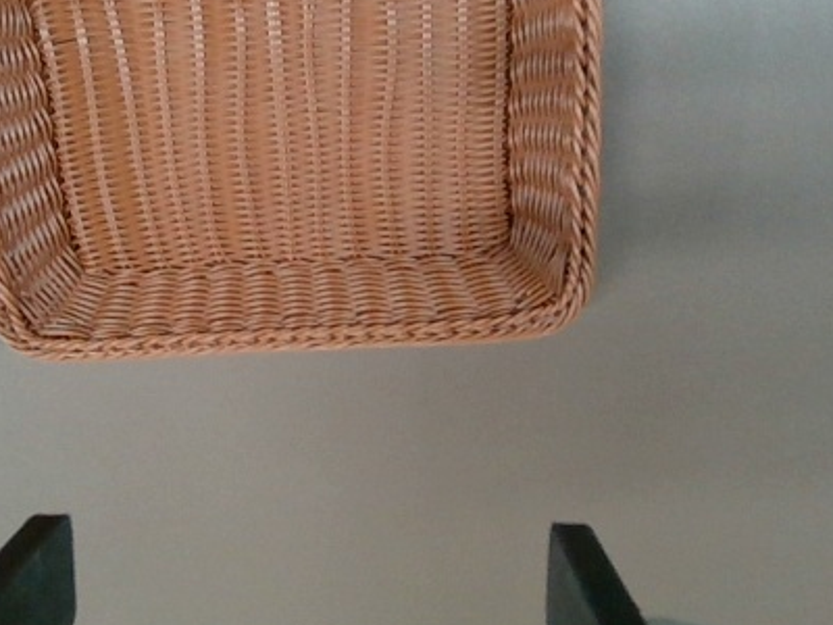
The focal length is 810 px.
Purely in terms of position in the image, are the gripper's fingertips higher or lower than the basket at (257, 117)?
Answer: The gripper's fingertips are lower in the image.
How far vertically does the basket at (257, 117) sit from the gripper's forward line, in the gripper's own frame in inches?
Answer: It's 4.7in up.
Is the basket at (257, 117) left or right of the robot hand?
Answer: Left for the basket at (257, 117).
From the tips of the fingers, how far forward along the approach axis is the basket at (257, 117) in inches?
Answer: 12.9in more.
